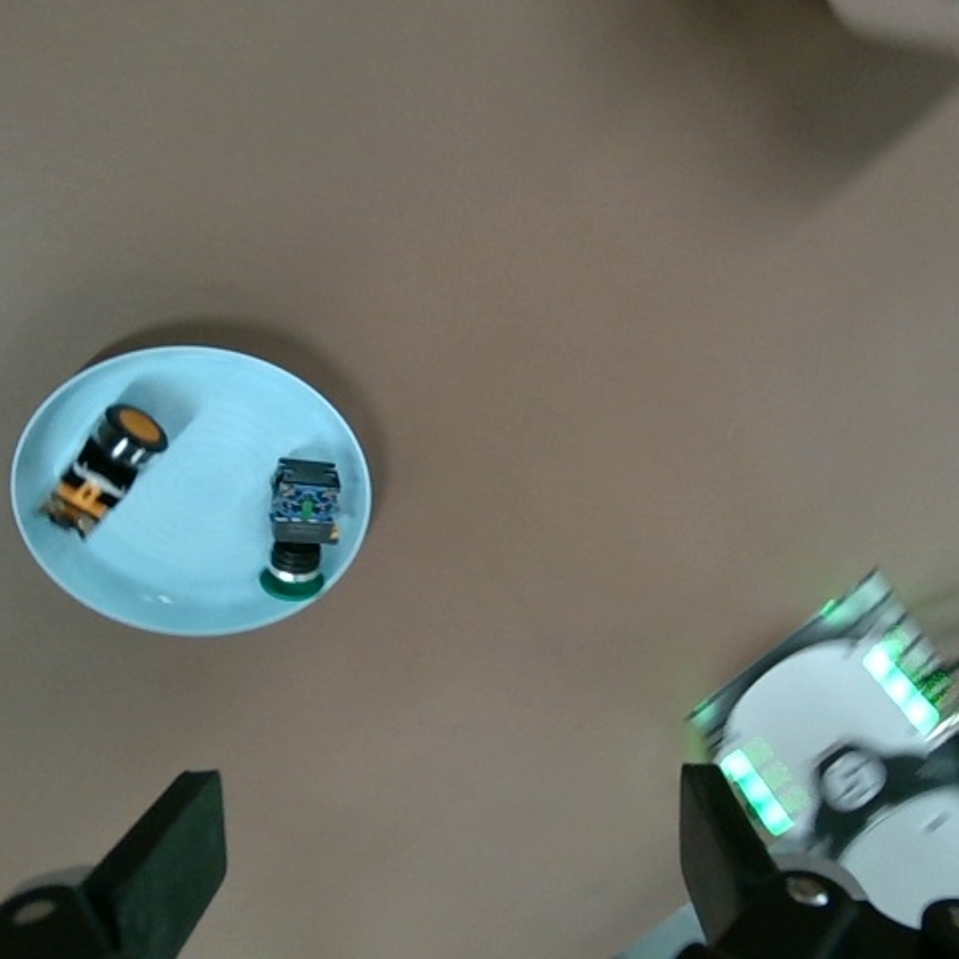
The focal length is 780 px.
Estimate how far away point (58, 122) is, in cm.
33.6
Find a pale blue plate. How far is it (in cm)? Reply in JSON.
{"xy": [172, 560], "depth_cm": 45.9}
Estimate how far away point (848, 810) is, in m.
0.554
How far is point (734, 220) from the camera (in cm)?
43.6
